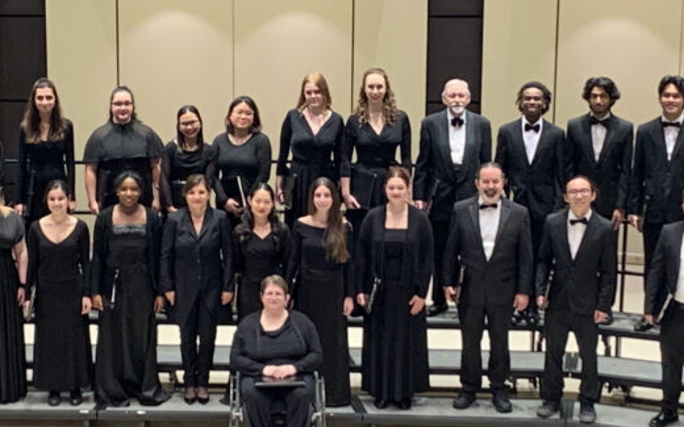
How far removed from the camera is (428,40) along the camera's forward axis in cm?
1049

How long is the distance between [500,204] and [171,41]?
149 inches

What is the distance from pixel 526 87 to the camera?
8.10 metres

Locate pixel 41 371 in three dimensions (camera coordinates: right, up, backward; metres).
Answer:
(-1.72, -0.91, -7.81)

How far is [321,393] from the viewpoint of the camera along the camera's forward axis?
7.12 meters

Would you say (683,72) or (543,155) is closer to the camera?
(543,155)

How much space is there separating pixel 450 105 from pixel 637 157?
115cm

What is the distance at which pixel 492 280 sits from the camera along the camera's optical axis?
7632mm

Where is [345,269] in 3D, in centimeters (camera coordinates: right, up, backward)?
(2, -32, -779)

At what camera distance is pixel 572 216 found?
7.59 metres

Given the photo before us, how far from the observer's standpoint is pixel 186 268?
7.64 metres

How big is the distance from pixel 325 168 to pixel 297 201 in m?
0.26

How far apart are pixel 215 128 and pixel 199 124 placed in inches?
110

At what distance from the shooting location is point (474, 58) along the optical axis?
10520 millimetres

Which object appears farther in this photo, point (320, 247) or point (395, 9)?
point (395, 9)

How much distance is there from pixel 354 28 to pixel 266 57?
2.35ft

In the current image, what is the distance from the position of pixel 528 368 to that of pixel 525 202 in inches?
38.2

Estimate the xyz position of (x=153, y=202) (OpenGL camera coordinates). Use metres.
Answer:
(-1.13, 0.06, -8.16)

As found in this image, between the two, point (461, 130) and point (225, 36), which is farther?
point (225, 36)

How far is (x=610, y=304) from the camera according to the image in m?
7.69

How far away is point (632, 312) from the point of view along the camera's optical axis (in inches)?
391
